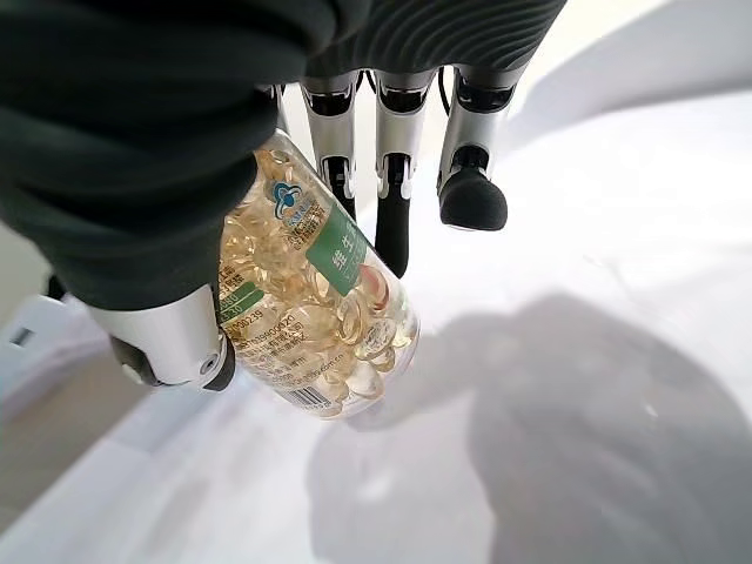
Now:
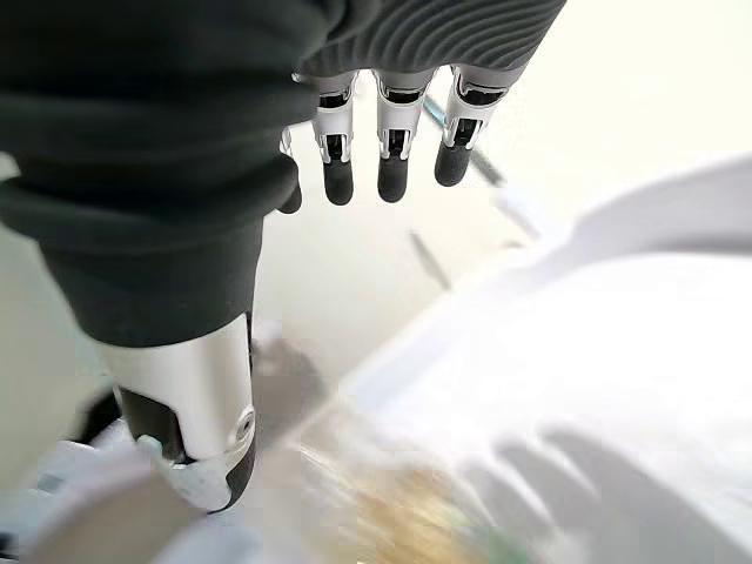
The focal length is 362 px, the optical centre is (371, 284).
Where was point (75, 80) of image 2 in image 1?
on the gripper
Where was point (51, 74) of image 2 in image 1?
on the gripper
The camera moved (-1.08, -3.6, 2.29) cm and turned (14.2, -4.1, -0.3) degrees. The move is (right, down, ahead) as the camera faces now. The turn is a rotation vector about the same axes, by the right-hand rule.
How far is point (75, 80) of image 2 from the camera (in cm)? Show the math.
Match in image 1: it moves with the camera, so can't triangulate
Depth by eye ≈ 4.2 cm
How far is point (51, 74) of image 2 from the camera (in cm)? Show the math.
Match in image 1: it moves with the camera, so can't triangulate
Depth by eye ≈ 4.2 cm
